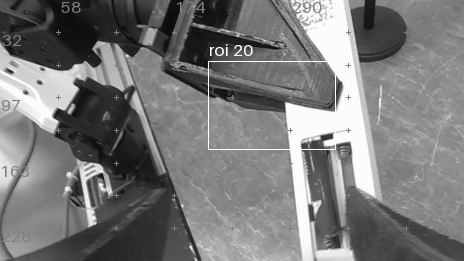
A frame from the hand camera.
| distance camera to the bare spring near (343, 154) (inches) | 6 |
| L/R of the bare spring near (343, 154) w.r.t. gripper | right |
